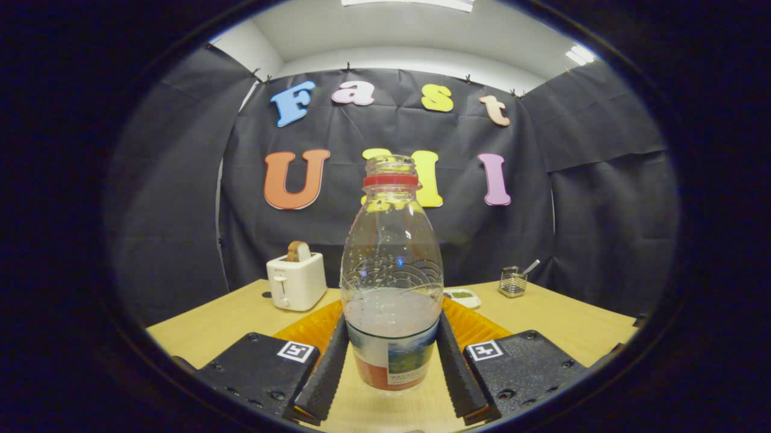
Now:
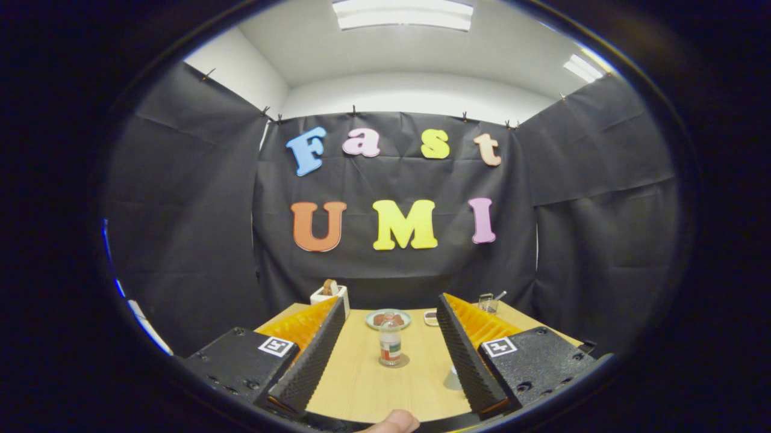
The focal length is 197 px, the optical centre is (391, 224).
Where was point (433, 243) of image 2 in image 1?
[438, 201]
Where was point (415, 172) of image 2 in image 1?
[415, 122]
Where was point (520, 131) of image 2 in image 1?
[527, 99]
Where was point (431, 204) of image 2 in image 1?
[434, 156]
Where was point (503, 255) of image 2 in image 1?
[519, 224]
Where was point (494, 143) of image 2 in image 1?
[501, 105]
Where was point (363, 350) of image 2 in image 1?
hidden
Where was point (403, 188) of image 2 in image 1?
[400, 137]
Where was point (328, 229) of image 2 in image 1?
[306, 181]
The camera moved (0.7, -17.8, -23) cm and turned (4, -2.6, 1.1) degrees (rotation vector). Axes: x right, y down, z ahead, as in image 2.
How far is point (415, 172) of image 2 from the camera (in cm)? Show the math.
In image 1: (415, 122)
Lens distortion: too large to triangulate
Estimated depth ~ 111.1 cm
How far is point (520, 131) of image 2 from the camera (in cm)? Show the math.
In image 1: (527, 99)
Lens distortion: too large to triangulate
Estimated depth ~ 113.7 cm
